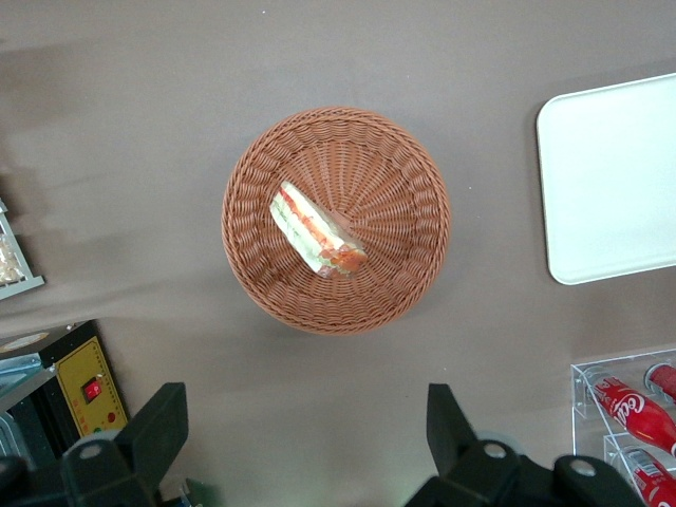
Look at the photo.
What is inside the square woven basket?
The basket is round; it holds a sandwich.

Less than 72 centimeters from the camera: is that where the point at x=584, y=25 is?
Yes.

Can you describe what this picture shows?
A wrapped sandwich sits in a round woven basket on a gray surface, with a pale tray, red drinks in a clear container, a black and yellow device and dark gripper parts around it.

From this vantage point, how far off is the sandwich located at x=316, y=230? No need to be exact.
47 centimeters.

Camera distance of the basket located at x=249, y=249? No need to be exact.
55 centimeters.

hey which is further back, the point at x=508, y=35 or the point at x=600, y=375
The point at x=600, y=375.

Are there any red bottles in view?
Yes, there are red bottles in a clear container at the lower right.

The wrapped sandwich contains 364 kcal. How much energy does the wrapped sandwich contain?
364 kcal

